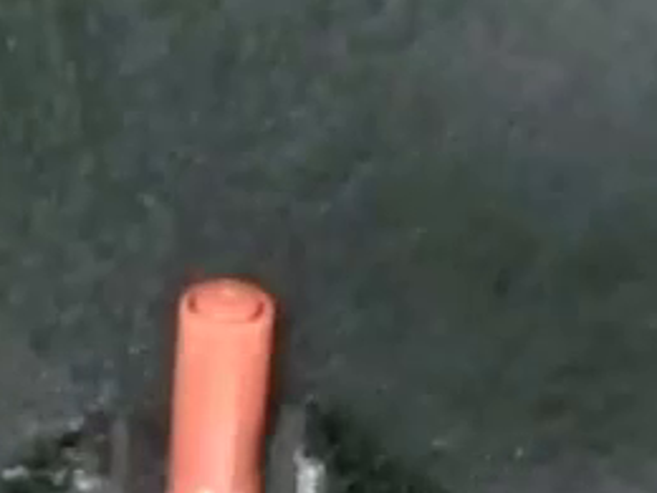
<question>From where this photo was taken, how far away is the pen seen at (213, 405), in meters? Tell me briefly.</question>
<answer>In this image, the depth of the pen seen at (213, 405) is roughly 0.137 m.</answer>
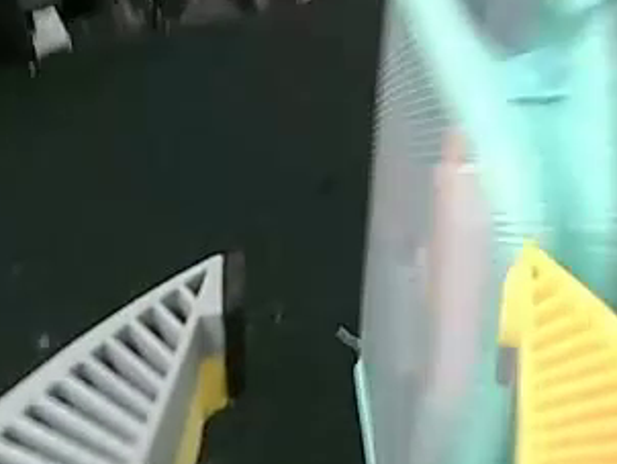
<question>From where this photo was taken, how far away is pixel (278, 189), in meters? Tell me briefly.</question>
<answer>In this image, the depth of pixel (278, 189) is roughly 0.441 m.</answer>
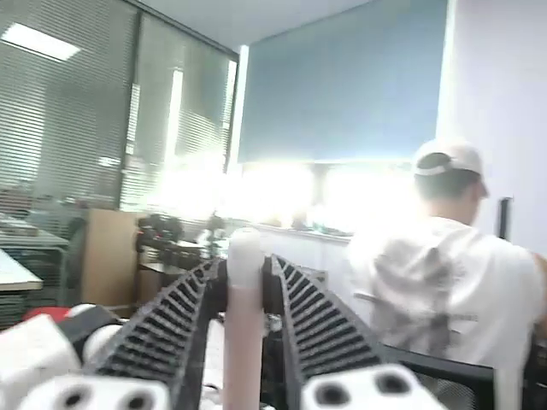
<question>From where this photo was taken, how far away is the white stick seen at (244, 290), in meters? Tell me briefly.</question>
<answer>In this image, the depth of the white stick seen at (244, 290) is roughly 0.127 m.</answer>
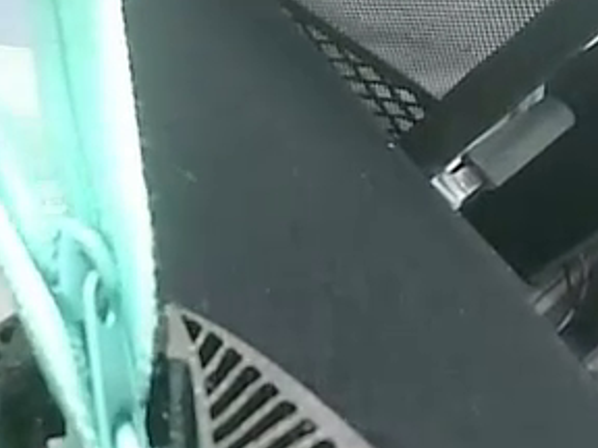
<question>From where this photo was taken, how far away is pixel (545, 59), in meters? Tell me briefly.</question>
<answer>In this image, the depth of pixel (545, 59) is roughly 0.653 m.</answer>
